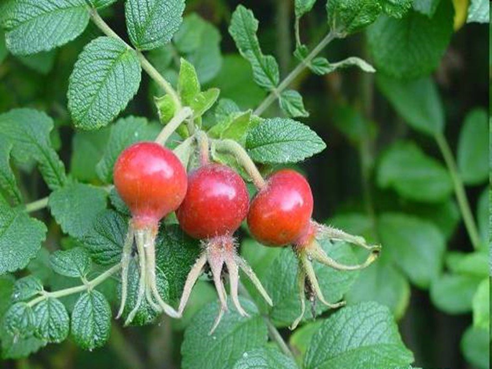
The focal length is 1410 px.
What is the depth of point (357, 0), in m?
0.45
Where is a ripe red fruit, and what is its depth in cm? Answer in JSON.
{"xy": [150, 181], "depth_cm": 38.2}
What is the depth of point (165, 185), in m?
0.38
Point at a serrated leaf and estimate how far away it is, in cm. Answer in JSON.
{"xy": [102, 82], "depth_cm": 42.0}
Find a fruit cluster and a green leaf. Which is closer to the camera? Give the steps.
Fruit cluster: pixel (218, 224), depth ≈ 39.8 cm
Green leaf: pixel (289, 288), depth ≈ 48.1 cm
Compare the depths: 39.8 < 48.1
Closer to the camera: fruit cluster
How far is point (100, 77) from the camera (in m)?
0.42
